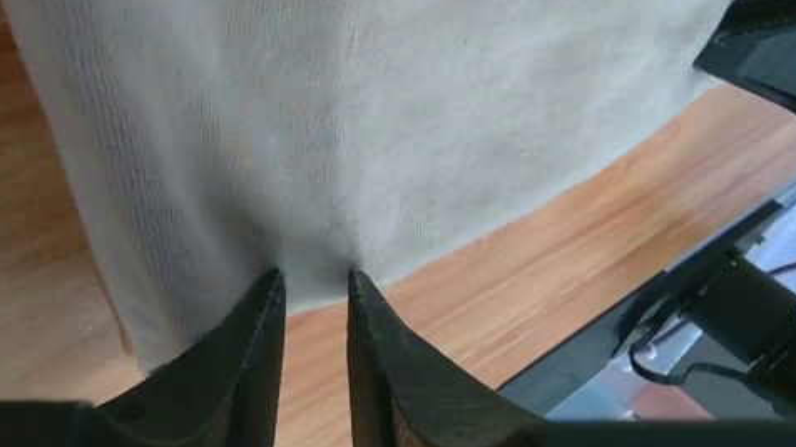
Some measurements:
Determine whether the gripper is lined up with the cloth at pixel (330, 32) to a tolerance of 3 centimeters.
no
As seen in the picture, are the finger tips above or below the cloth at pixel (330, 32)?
In the picture, the finger tips are below the cloth at pixel (330, 32).
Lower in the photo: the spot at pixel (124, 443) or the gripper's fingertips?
In the photo, the spot at pixel (124, 443) appears lower than the gripper's fingertips.
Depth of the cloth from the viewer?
The camera is 11.3 centimeters from the cloth.
